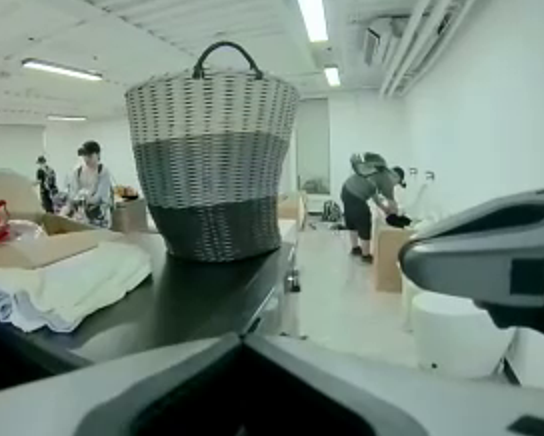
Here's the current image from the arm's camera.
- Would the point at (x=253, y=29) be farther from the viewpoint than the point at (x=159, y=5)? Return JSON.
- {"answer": true}
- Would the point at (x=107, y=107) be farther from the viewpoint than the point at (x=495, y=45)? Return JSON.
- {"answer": true}
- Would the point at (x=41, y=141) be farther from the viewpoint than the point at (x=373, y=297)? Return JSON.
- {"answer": true}
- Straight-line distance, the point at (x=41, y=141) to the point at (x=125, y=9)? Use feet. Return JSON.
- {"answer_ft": 10.3}
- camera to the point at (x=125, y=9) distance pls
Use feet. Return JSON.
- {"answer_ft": 7.6}
